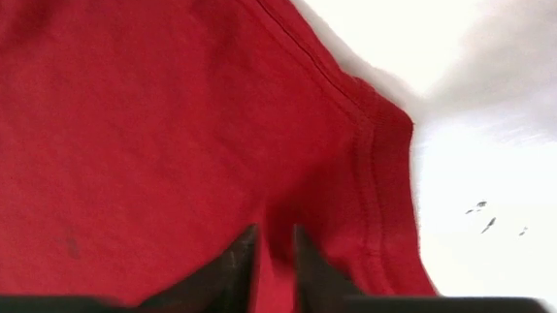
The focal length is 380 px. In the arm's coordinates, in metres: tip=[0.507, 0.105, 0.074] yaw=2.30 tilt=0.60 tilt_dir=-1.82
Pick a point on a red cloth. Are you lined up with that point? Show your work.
Red cloth: pixel (161, 107)
Spot straight below the gripper: (314, 187)
Gap right in the image: about -0.088 m
Gap up in the image: about 0.035 m
Image right, in the arm's axes = (cos(yaw), sin(yaw)) = (cos(2.30), sin(2.30)) = (-0.666, 0.746)
Image up, in the arm's axes = (-sin(yaw), cos(yaw)) = (-0.746, -0.666)
Move = gap right * image right + gap up * image up = -0.088 * (-0.666, 0.746) + 0.035 * (-0.746, -0.666) = (0.032, -0.089) m
New position = tip + move = (0.507, 0.105) + (0.032, -0.089) = (0.539, 0.016) m
Distance to move = sqrt(0.032^2 + (-0.089)^2) = 0.095 m
Lined up (within 0.02 m)? 0.095 >= 0.02, so no
